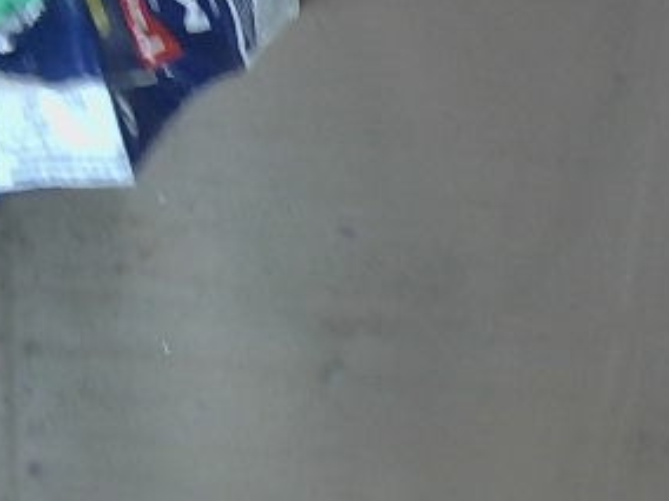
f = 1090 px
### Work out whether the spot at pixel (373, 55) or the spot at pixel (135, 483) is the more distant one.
the spot at pixel (135, 483)

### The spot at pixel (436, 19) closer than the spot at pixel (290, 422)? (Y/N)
Y.

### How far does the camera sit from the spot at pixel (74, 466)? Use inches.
Approximately 19 in.

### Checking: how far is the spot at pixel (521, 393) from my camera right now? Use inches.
I'd say 18 in.

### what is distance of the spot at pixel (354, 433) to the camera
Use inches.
Around 18 in.

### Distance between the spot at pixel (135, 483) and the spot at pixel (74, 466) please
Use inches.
I get 1 in.

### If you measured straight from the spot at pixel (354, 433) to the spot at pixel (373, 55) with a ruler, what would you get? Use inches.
Just about 6 in.

